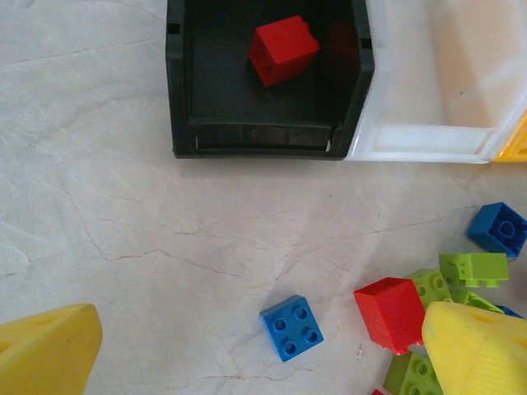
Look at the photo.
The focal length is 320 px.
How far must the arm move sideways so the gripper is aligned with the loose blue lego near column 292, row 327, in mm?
right 22
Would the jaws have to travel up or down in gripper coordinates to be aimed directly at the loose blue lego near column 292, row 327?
down
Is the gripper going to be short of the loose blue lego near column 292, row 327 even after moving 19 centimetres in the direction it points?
no
